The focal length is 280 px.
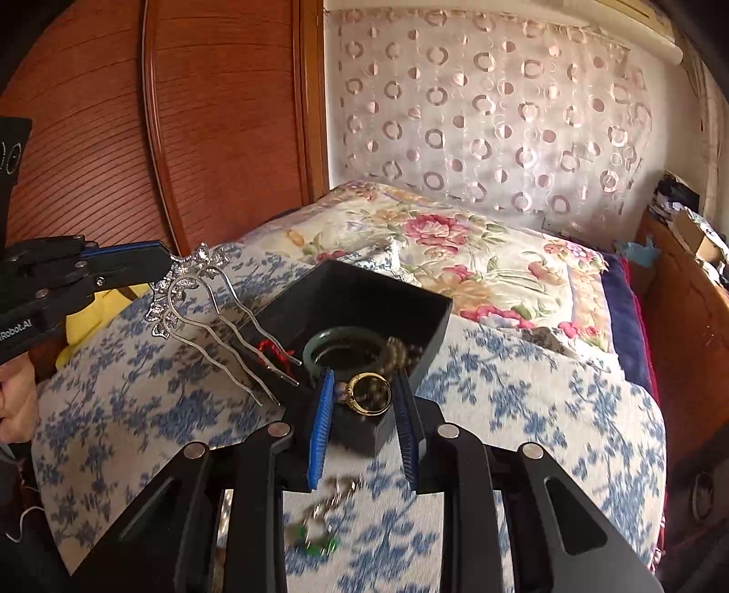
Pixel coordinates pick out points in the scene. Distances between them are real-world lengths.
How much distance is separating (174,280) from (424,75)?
205.8cm

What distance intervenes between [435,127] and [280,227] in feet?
4.612

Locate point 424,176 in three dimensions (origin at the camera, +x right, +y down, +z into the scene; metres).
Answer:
(0.452, -0.958, 1.869)

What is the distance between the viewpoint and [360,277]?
253mm

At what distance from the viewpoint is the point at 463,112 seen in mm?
1437

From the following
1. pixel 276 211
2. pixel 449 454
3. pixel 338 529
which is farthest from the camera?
pixel 276 211

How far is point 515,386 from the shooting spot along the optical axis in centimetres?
21.3

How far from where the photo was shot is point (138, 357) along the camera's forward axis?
241mm

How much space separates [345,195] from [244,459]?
4.344 feet

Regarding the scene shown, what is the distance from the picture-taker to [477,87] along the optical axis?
1281mm

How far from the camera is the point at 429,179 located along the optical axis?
1.864 metres

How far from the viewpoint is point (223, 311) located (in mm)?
299

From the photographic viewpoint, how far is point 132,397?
20.2 centimetres

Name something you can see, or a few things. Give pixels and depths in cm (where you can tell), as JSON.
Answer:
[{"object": "blurred green pendant", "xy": [319, 543], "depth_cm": 12.8}, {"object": "green bangle", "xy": [341, 346]}, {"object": "gold ring", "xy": [368, 392]}]

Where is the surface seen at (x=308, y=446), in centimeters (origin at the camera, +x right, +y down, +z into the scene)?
(-1.6, 4.1, 7.5)

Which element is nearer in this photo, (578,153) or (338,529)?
(338,529)

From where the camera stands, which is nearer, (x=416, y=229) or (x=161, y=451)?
(x=161, y=451)

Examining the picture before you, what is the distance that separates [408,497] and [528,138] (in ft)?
6.494
